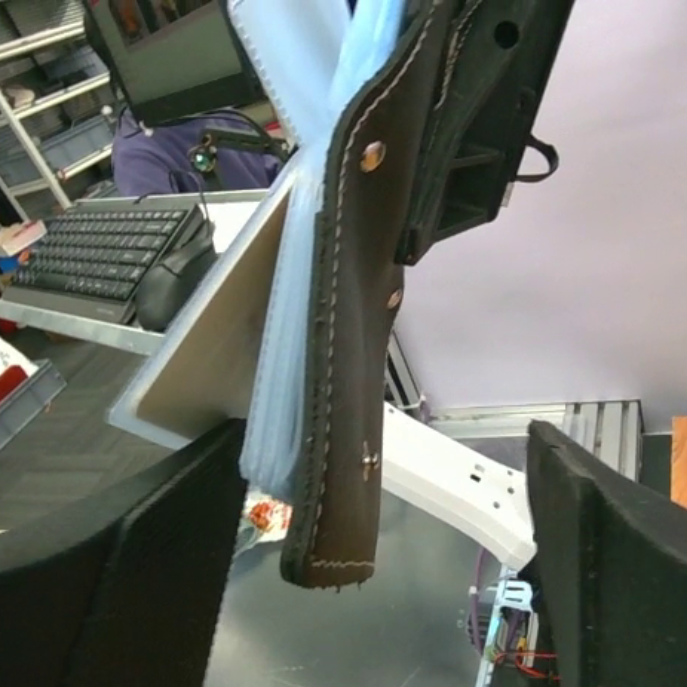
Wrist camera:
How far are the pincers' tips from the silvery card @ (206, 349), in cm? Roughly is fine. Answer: Approximately 5 centimeters.
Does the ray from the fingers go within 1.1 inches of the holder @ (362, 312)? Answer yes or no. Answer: No.
